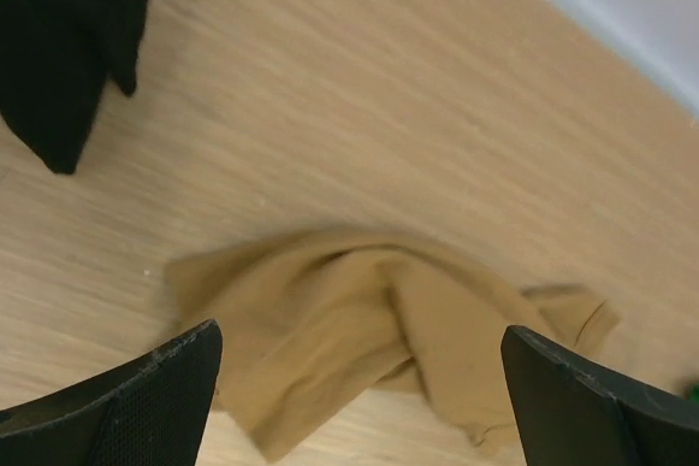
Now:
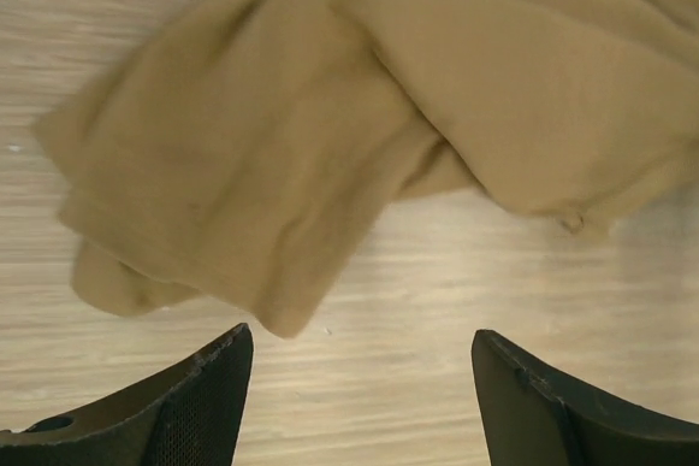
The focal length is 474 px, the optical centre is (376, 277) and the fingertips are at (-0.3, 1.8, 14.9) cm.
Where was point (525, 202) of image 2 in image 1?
[451, 415]
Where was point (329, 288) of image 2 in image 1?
[308, 435]
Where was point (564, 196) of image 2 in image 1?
[476, 419]
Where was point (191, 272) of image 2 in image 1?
[227, 393]
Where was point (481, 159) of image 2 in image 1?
[434, 378]
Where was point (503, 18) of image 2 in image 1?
[467, 304]
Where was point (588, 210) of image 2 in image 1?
[488, 432]
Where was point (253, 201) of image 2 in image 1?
[284, 359]
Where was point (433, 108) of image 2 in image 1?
[416, 339]
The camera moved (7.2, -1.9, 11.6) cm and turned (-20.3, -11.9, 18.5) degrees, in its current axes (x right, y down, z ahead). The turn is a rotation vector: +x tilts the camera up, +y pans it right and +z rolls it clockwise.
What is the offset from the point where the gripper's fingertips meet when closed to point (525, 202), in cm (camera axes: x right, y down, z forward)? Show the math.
In image 1: (451, 415)
Lens distortion: small
With the camera's turn undone = (451, 415) rotated by (20.3, 11.9, -18.5) degrees = (567, 201)
Disparity in x = 567 - 525 = 42 px
Pixels from centre = 567 - 376 = 191 px
Depth = (focal length × move right - pixels from centre × move ahead) / disparity = (474 × 7.2 - 191 × 11.6) / 42 = (3412.8 - 2215.6) / 42 = 1197.2 / 42 = 28.5 cm
Right of the camera = (x - centre x) × depth / focal length = (525 - 376) × 28.5 / 474 = 9.0 cm
Down from the camera = (y - centre y) × depth / focal length = (202 - 277) × 28.5 / 474 = -4.5 cm
Offset = (right, down, depth) - fingertips = (9.0, -4.5, 28.5) - (-0.3, 1.8, 14.9) = (9.3, -6.3, 13.6) cm
Between the fingers? no
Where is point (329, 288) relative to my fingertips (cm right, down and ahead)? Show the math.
In image 1: (308, 435)
Lens distortion: small
With the camera's turn undone = (308, 435) rotated by (20.3, 11.9, -18.5) degrees = (432, 261)
Disparity in x = 432 - 329 = 103 px
Pixels from centre = 432 - 376 = 56 px
Depth = (focal length × move right - pixels from centre × move ahead) / disparity = (474 × 7.2 - 56 × 11.6) / 103 = (3412.8 - 649.6) / 103 = 2763.2 / 103 = 26.8 cm
Right of the camera = (x - centre x) × depth / focal length = (329 - 376) × 26.8 / 474 = -2.7 cm
Down from the camera = (y - centre y) × depth / focal length = (288 - 277) × 26.8 / 474 = 0.6 cm
Offset = (right, down, depth) - fingertips = (-2.7, 0.6, 26.8) - (-0.3, 1.8, 14.9) = (-2.4, -1.2, 11.9) cm
Between the fingers? no
